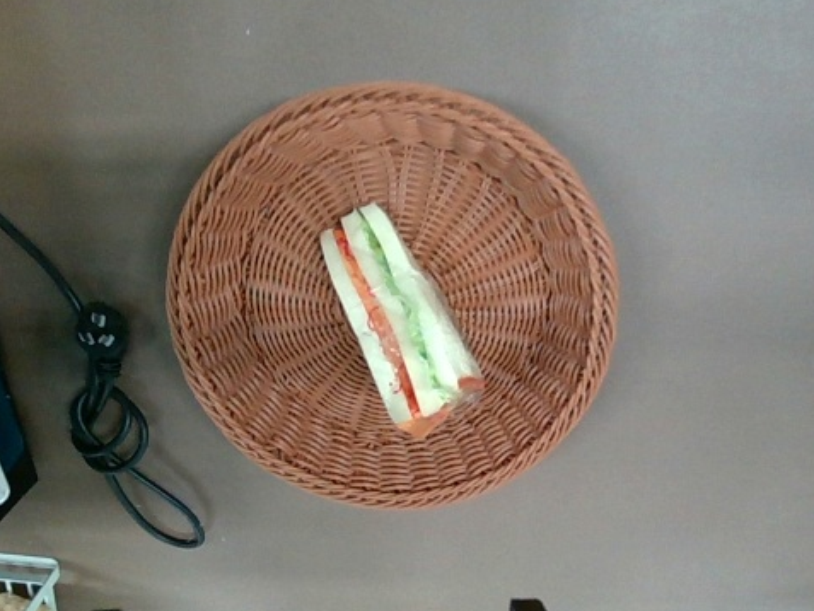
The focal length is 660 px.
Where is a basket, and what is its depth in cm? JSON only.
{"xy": [243, 311], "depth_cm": 48.1}
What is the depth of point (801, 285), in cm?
47.0
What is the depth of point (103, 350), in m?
0.477
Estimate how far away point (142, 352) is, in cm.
50.9
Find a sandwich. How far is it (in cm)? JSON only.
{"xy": [398, 318], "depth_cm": 39.5}
